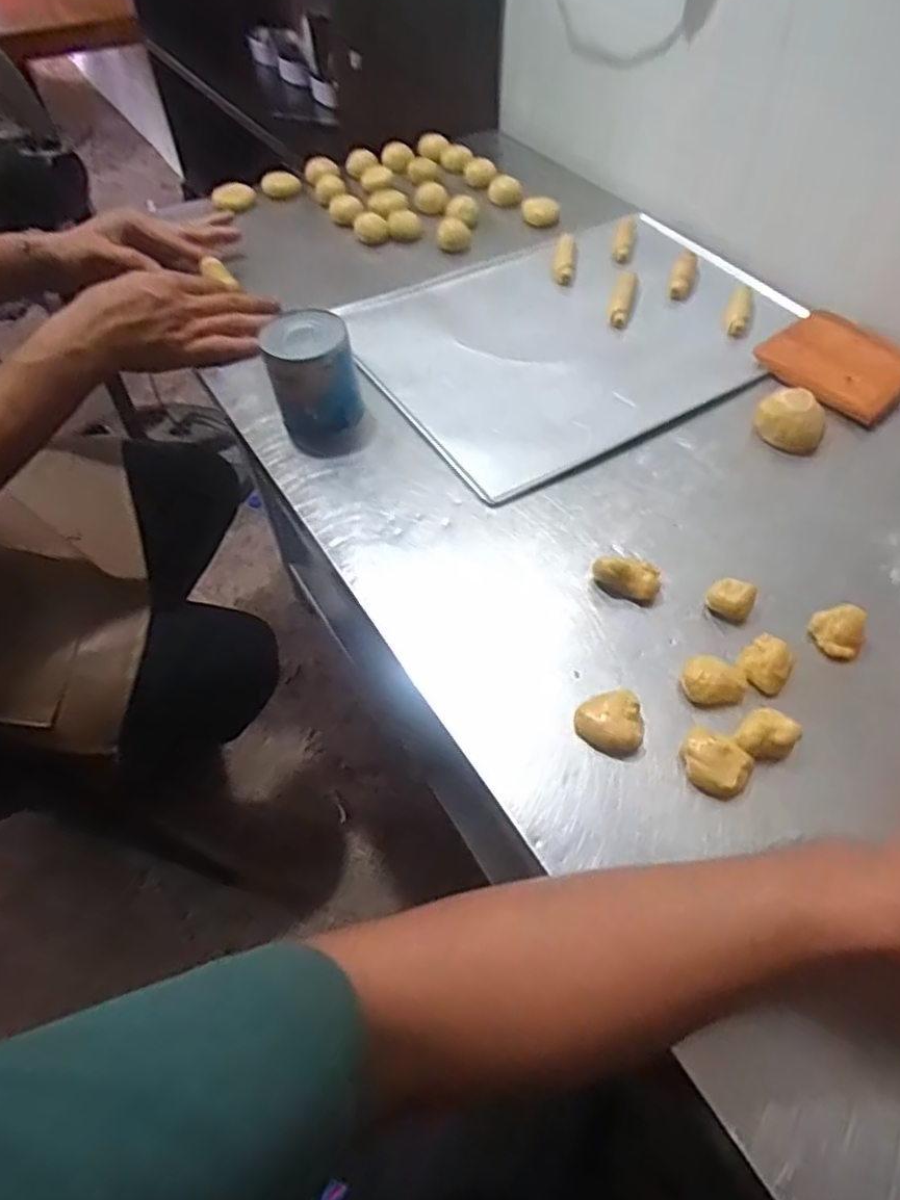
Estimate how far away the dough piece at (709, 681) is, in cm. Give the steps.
Edge pixels: (678, 681), (747, 682)
Real size ≈ 4.5 cm
Apparent size = √((747 − 678)² + (682 − 681)²) = 69 px
Focal length ≈ 700 px
Depth = focal length × real size ÷ apparent size = 700 × 4.5 ÷ 69 = 45.7 cm
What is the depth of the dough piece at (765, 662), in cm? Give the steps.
Edge pixels: (742, 648), (783, 689)
Real size ≈ 3.9 cm
Apparent size = √((783 − 742)² + (689 − 648)²) = 58 px
Depth = focal length × real size ÷ apparent size = 700 × 3.9 ÷ 58 = 47.1 cm
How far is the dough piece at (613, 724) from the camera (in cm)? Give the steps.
Edge pixels: (573, 723), (644, 723)
Real size ≈ 4.5 cm
Apparent size = 644 − 573 = 71 px
Depth = focal length × real size ÷ apparent size = 700 × 4.5 ÷ 71 = 44.4 cm
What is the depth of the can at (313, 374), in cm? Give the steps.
Edge pixels: (296, 309), (332, 456)
Real size ≈ 12.9 cm
Apparent size = √((332 − 296)² + (456 − 309)²) = 151 px
Depth = focal length × real size ÷ apparent size = 700 × 12.9 ÷ 151 = 59.8 cm
